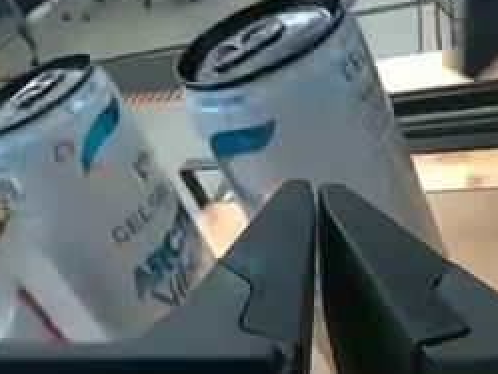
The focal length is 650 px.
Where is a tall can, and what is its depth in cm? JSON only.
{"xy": [61, 149], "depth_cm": 22.0}
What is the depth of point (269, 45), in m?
0.203
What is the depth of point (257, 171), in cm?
20.5
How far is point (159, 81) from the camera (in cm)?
329.3
